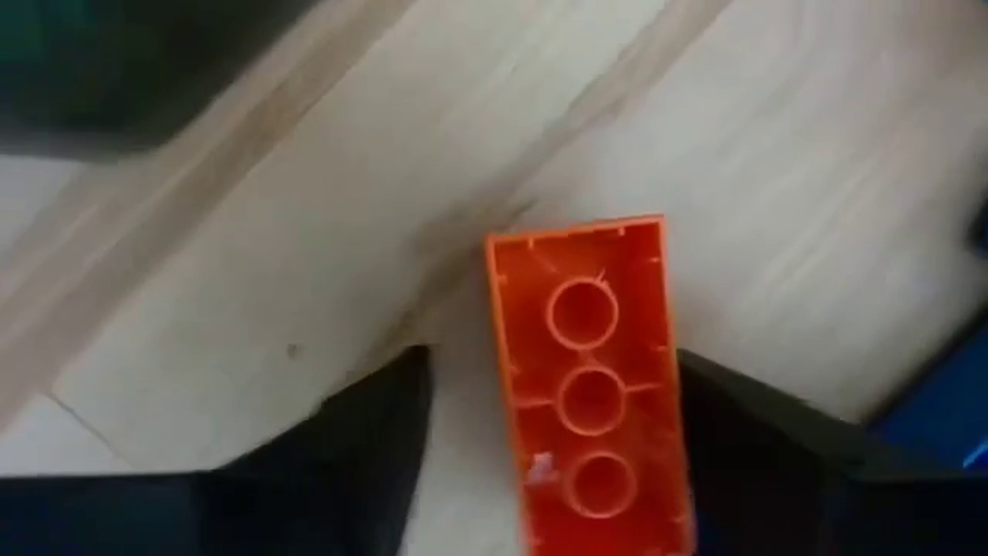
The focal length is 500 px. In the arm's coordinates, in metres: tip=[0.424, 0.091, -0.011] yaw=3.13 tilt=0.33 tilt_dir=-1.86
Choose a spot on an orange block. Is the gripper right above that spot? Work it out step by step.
Orange block: at (587, 383)
Where the gripper would land: (543, 365)
Gap right in the image ≈ 0.002 m
Gap up in the image ≈ 0.003 m
Image right, in the arm's axes = (cos(yaw), sin(yaw)) = (cos(3.13), sin(3.13)) = (-1.000, 0.012)
Image up, in the arm's axes = (-sin(yaw), cos(yaw)) = (-0.012, -1.000)
Move = gap right * image right + gap up * image up = 0.002 * (-1.000, 0.012) + 0.003 * (-0.012, -1.000) = (-0.002, -0.003) m
Target = tip + move = (0.424, 0.091) + (-0.002, -0.003) = (0.422, 0.088) m
Length of the move = sqrt((-0.002)^2 + (-0.003)^2) = 0.004 m
Lined up (within 0.02 m)? 0.004 < 0.02, so yes
